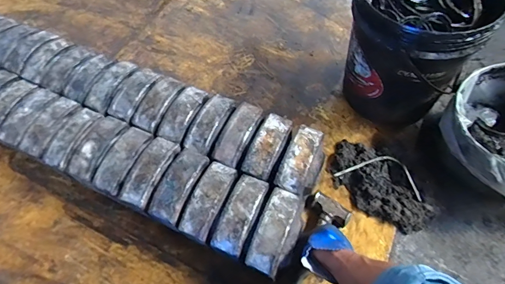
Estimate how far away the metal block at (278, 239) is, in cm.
69.0
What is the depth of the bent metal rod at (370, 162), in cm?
89.1
